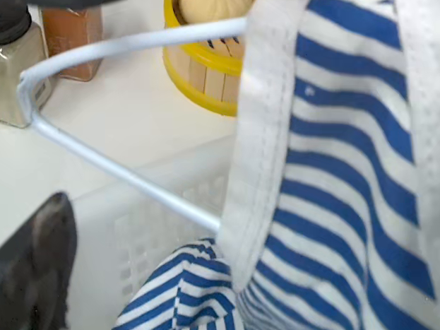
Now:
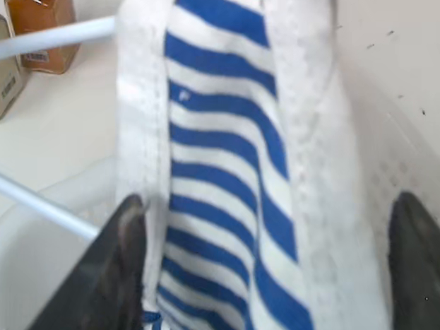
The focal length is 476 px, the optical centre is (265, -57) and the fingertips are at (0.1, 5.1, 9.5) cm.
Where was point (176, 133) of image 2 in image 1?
[296, 125]
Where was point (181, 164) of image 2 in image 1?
[296, 152]
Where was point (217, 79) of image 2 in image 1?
[343, 77]
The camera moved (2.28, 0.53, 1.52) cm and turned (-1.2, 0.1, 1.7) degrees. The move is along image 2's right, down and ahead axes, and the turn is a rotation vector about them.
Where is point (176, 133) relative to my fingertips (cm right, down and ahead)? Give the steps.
Match in image 1: (296, 125)
Lens distortion: small
With the camera's turn undone = (296, 125) rotated by (1.2, -0.1, -1.7) degrees = (300, 113)
Shift in x = 300 - 176 = 124 px
Pixels from centre = 300 - 265 = 35 px
Depth = (focal length * move right - pixels from centre * move ahead) / shift = (476 * 2.28 - 35 * 1.52) / 124 = (1085.28 - 53.2) / 124 = 1032.08 / 124 = 8.3 cm
Right of the camera: about -1.6 cm
Down from the camera: about 3.1 cm
Offset = (right, down, depth) - fingertips = (-1.6, 3.1, 8.3) - (0.1, 5.1, 9.5) = (-1.7, -2.0, -1.2) cm
Between the fingers? no
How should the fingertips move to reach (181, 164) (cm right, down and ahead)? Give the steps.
Match in image 1: (296, 152)
Lens distortion: small
With the camera's turn undone = (296, 152) rotated by (1.2, -0.1, -1.7) degrees = (301, 139)
Shift in x = 301 - 181 = 120 px
Pixels from centre = 301 - 265 = 36 px
Depth = (focal length * move right - pixels from centre * move ahead) / shift = (476 * 2.28 - 36 * 1.52) / 120 = (1085.28 - 54.72) / 120 = 1030.56 / 120 = 8.6 cm
Right of the camera: about -1.5 cm
Down from the camera: about 3.8 cm
Offset = (right, down, depth) - fingertips = (-1.5, 3.8, 8.6) - (0.1, 5.1, 9.5) = (-1.6, -1.3, -0.9) cm
Between the fingers? maybe
